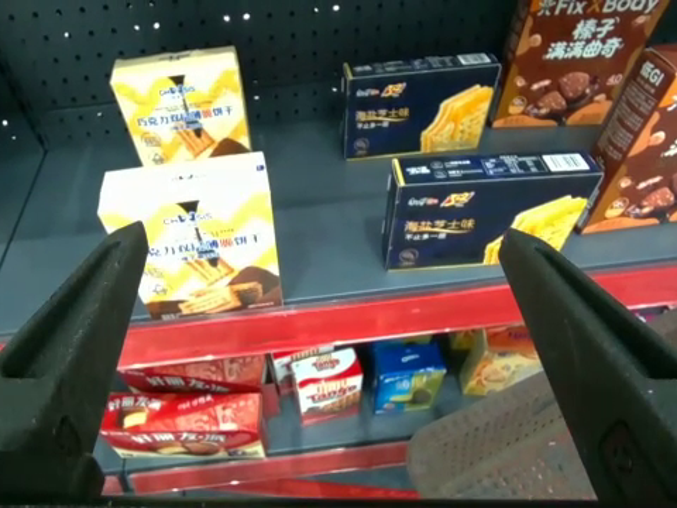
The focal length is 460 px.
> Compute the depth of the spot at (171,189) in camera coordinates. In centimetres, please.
29.8 centimetres
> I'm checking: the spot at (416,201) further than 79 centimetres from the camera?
No
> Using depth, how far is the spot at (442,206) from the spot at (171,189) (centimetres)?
21.1 centimetres
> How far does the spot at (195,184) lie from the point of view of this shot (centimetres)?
30.1 centimetres
